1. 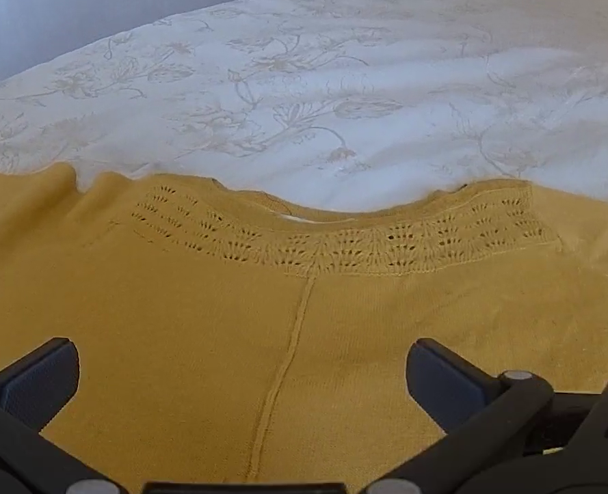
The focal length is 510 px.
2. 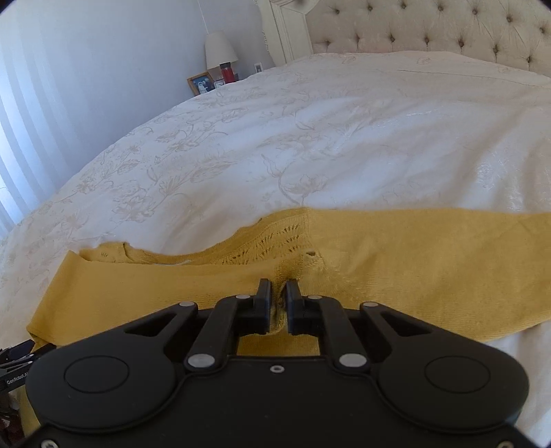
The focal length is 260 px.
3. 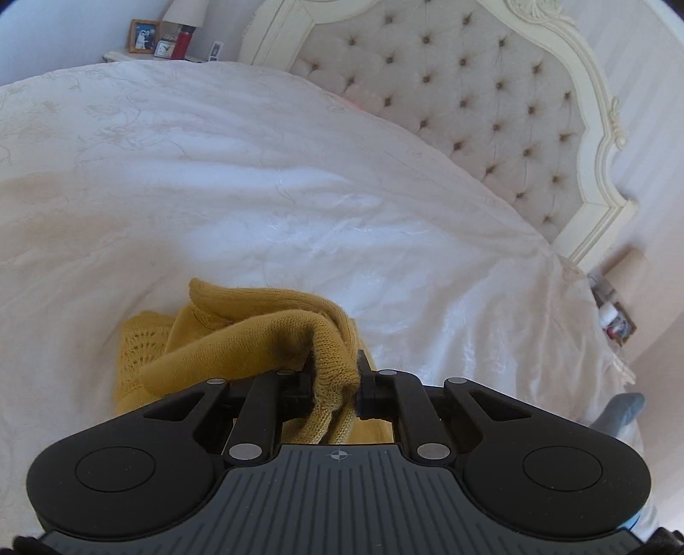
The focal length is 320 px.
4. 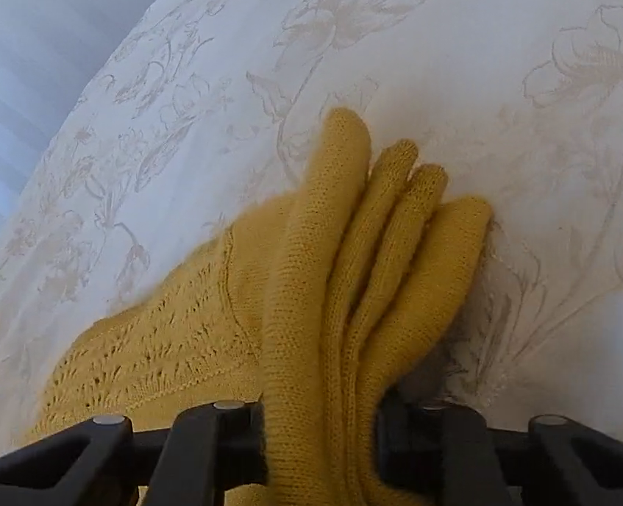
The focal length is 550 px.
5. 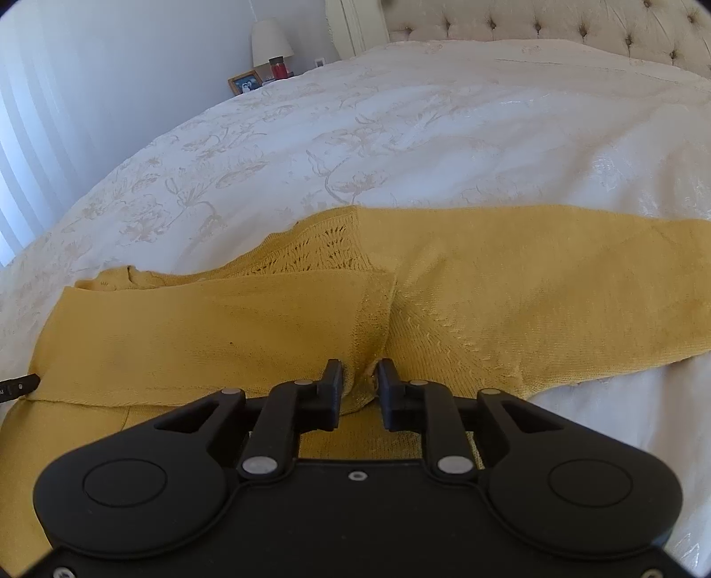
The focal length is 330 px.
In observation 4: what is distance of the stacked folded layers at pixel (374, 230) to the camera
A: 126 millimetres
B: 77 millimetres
A
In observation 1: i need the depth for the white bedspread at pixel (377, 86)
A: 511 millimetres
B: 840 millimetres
A
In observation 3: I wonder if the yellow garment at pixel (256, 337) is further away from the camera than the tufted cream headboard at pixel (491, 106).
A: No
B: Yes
A
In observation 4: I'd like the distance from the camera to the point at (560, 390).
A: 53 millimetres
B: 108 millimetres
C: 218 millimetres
B
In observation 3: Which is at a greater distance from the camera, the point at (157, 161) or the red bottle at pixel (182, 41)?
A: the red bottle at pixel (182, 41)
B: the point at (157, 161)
A
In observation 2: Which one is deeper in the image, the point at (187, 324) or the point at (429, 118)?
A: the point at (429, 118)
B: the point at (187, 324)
A
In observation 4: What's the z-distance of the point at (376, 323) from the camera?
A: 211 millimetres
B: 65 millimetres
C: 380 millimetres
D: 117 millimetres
D
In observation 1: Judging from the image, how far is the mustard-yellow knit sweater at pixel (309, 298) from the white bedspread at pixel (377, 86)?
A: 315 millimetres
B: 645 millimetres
A
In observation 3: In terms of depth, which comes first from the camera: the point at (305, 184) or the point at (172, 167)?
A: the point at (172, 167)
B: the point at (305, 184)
A
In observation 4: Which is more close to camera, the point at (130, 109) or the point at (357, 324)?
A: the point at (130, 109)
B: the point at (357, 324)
B
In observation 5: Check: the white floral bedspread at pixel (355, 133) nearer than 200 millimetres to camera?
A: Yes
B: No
B
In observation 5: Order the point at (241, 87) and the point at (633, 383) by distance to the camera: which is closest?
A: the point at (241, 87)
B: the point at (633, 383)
B
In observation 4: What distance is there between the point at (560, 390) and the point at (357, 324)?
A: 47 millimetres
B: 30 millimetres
A
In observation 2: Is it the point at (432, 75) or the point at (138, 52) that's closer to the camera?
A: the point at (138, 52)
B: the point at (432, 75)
B
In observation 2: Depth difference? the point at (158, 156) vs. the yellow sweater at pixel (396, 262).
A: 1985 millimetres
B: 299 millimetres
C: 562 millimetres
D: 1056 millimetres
B
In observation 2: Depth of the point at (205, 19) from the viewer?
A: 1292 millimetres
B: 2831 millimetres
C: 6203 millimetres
A
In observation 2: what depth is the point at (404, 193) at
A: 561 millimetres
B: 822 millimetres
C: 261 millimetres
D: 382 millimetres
C
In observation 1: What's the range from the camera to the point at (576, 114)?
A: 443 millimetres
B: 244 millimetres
A
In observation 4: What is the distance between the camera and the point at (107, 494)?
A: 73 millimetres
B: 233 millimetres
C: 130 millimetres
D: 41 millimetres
A
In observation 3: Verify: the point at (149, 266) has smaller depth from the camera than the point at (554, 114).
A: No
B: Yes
B
